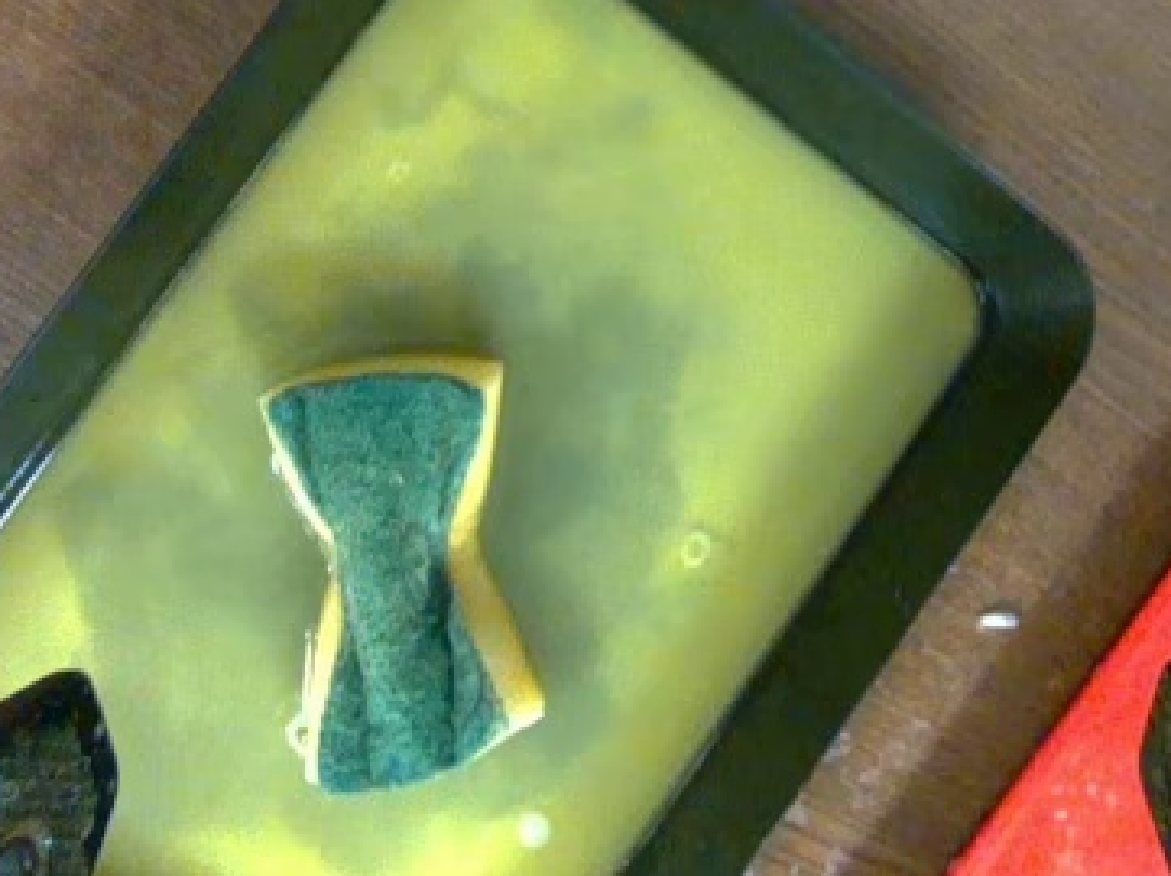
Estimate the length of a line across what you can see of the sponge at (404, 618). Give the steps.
Actual span ≈ 9.2 cm
Edge pixels: (371, 360), (424, 775)
Span in pixels = sqrt((424 - 371)^2 + (775 - 360)^2) = 418 px
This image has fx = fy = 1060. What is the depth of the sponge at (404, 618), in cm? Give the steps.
Distance = focal length * actual span / span in pixels = 1060 * 9.2 / 418 = 23.3 cm
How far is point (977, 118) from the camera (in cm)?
28.4
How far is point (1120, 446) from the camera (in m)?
0.294
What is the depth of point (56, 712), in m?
0.087
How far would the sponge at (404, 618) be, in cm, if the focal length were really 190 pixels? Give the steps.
Distance = focal length * actual span / span in pixels = 190 * 9.2 / 418 = 4.2 cm
